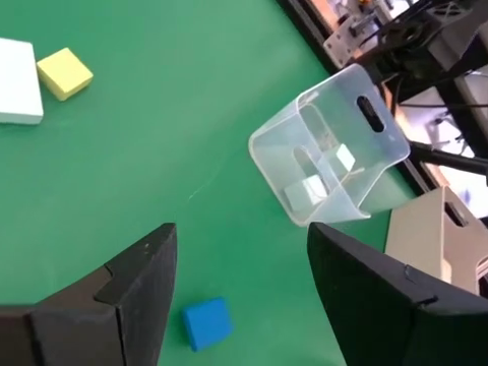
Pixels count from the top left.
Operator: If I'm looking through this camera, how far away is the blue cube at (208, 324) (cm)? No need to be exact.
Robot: 25 centimetres, roughly.
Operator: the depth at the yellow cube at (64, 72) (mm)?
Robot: Roughly 248 millimetres.
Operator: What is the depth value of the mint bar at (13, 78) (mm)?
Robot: Its depth is about 224 millimetres.
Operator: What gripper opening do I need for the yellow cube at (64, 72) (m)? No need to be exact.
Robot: 0.03 metres wide.
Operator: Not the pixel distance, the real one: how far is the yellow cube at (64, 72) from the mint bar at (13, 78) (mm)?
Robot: My estimate is 36 millimetres.
